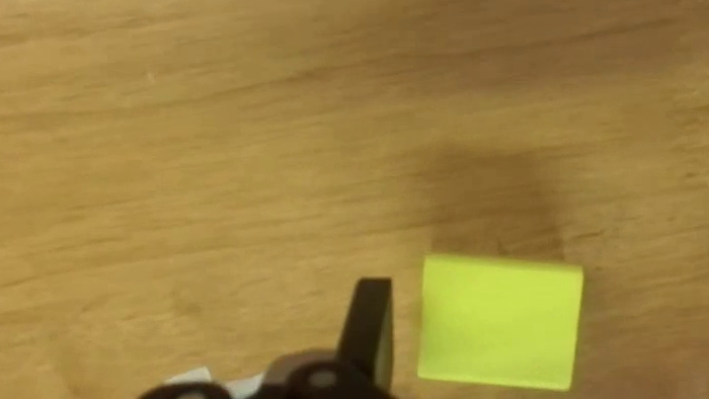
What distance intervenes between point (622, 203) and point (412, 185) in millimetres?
52

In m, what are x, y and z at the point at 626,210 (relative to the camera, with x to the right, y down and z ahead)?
(0.067, 0.003, 0.176)

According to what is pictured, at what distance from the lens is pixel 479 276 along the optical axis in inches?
6.07

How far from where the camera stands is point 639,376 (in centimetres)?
18.3

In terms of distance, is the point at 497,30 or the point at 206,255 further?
the point at 206,255

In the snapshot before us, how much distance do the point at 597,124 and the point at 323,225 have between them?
0.072 meters

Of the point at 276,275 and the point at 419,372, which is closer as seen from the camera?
the point at 419,372

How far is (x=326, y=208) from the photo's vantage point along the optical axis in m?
0.188

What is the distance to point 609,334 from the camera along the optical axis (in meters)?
0.182

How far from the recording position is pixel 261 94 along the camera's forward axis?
186 mm

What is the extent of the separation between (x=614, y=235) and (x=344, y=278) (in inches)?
2.71

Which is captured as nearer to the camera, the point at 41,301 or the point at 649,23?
the point at 649,23

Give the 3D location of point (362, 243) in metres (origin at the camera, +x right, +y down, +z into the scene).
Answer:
(0.002, 0.011, 0.188)

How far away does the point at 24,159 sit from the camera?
0.198m

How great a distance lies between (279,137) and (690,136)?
3.94 inches

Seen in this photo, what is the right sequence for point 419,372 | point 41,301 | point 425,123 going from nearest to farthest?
1. point 419,372
2. point 425,123
3. point 41,301

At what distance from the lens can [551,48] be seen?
0.173 meters

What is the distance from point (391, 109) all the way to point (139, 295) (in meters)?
0.081

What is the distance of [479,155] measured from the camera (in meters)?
0.180

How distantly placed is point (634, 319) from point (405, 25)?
93mm

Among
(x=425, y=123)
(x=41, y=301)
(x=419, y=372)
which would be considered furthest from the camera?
(x=41, y=301)

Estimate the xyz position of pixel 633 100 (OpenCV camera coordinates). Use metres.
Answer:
(0.067, -0.024, 0.172)

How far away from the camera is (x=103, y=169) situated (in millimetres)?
196
